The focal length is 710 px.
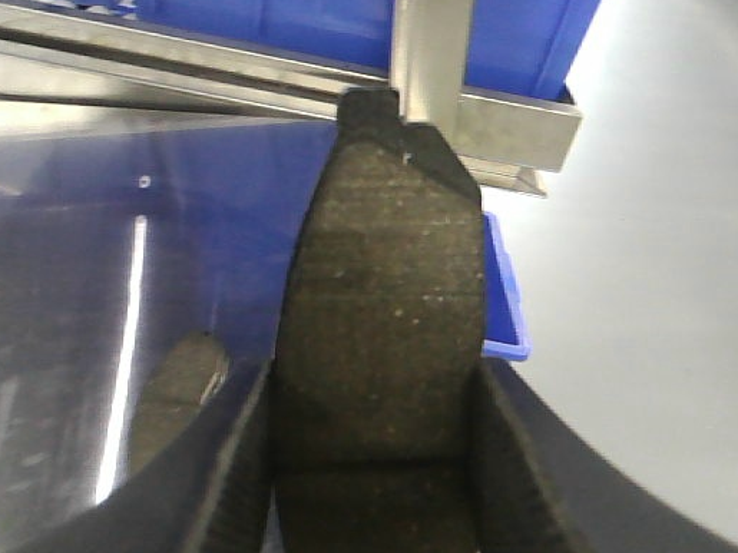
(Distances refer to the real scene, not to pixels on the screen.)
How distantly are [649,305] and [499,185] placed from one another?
1.051 meters

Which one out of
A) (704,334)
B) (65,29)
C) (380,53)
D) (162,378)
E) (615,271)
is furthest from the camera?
(615,271)

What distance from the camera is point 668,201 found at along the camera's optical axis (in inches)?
77.78

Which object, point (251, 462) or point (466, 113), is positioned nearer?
point (251, 462)

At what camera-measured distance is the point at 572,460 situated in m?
0.086

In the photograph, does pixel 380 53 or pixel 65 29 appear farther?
pixel 380 53

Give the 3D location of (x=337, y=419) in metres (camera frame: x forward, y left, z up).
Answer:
(0.114, 0.005, -0.023)

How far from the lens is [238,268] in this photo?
1.546ft

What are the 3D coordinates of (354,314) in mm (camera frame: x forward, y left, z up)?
(114, 2, -6)

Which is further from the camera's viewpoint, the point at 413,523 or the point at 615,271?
the point at 615,271

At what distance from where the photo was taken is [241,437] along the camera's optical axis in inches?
3.73

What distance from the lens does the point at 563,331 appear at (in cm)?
156.9

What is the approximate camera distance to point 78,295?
44.1 centimetres

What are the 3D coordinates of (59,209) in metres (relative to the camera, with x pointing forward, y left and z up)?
(0.509, 0.222, 0.048)

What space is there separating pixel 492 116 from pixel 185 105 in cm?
29.2

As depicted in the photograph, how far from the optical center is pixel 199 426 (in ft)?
0.325

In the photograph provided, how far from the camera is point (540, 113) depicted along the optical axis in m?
0.684

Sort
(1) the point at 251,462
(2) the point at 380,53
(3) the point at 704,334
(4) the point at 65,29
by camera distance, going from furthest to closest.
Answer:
(3) the point at 704,334 > (2) the point at 380,53 > (4) the point at 65,29 > (1) the point at 251,462

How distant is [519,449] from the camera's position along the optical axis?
9.0cm

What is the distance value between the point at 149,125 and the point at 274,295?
0.250 m

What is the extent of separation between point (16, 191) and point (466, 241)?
1.619 ft

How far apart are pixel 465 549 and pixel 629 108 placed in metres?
2.531
